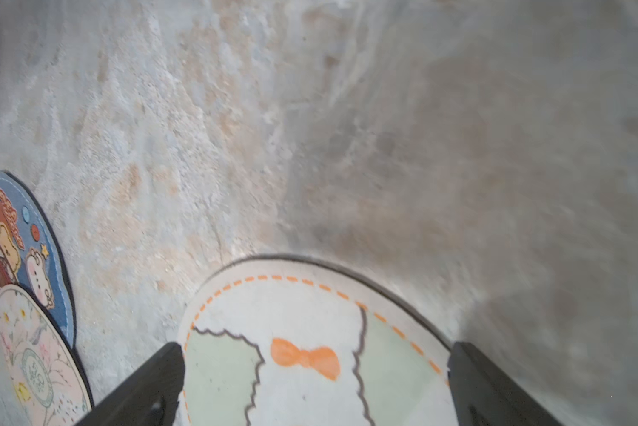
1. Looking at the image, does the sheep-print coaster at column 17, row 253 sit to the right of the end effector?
no
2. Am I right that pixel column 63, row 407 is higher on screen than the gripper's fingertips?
No.
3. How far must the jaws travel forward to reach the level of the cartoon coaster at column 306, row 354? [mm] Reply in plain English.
Looking down the gripper's axis, the fingertips are behind the cartoon coaster at column 306, row 354 by 23 millimetres.
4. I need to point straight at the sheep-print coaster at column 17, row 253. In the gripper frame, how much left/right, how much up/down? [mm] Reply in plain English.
In the gripper's own frame, pointing the fingers straight at the sheep-print coaster at column 17, row 253 calls for a shift of 282 millimetres left and 82 millimetres down.
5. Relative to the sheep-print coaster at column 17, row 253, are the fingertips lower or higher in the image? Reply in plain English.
In the image, the fingertips appear lower than the sheep-print coaster at column 17, row 253.
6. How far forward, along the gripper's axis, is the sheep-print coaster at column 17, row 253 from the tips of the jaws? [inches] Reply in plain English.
The sheep-print coaster at column 17, row 253 lies ahead of the gripper tips, along the gripper axis, by 5.8 inches.
